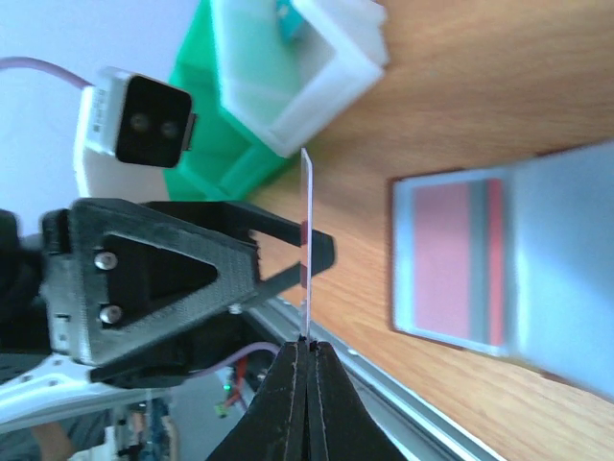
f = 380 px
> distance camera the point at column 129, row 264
15.4 centimetres
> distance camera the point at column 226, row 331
41.9 centimetres
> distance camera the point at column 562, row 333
15.3 centimetres
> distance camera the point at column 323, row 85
25.5 centimetres
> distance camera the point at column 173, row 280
17.2 centimetres
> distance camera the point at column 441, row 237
21.3 centimetres
